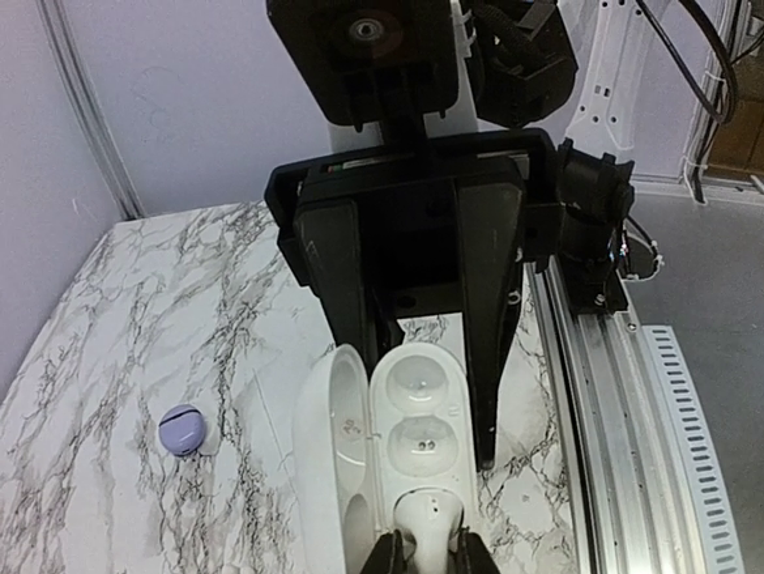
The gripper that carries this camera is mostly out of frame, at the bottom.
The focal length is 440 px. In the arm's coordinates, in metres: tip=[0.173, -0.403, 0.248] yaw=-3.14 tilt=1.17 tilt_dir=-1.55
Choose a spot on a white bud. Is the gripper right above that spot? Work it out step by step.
White bud: at (430, 534)
Where the gripper would land: (430, 552)
Offset right in the image ≈ 0.001 m
Offset up in the image ≈ 0.004 m
Image right, in the arm's axes = (cos(yaw), sin(yaw)) = (cos(-3.14), sin(-3.14)) = (-1.000, -0.002)
Image up, in the arm's axes = (-sin(yaw), cos(yaw)) = (0.002, -1.000)
Move = offset right × image right + offset up × image up = 0.001 × (-1.000, -0.002) + 0.004 × (0.002, -1.000) = (-0.001, -0.004) m
Target = tip + move = (0.173, -0.403) + (-0.001, -0.004) = (0.172, -0.407) m
Length of the move = √((-0.001)² + (-0.004)²) = 0.004 m
Lined up (within 0.02 m)? 0.004 < 0.02, so yes
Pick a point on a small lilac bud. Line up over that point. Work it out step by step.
Small lilac bud: at (180, 429)
Where the gripper would land: (430, 552)
Offset right in the image ≈ -0.243 m
Offset up in the image ≈ 0.147 m
Image right, in the arm's axes = (cos(yaw), sin(yaw)) = (cos(-3.14), sin(-3.14)) = (-1.000, -0.002)
Image up, in the arm's axes = (-sin(yaw), cos(yaw)) = (0.002, -1.000)
Move = offset right × image right + offset up × image up = -0.243 × (-1.000, -0.002) + 0.147 × (0.002, -1.000) = (0.243, -0.147) m
Target = tip + move = (0.173, -0.403) + (0.243, -0.147) = (0.416, -0.550) m
Length of the move = √(0.243² + (-0.147)²) = 0.284 m
Lined up already (within 0.02 m)? 0.284 ≥ 0.02, so no
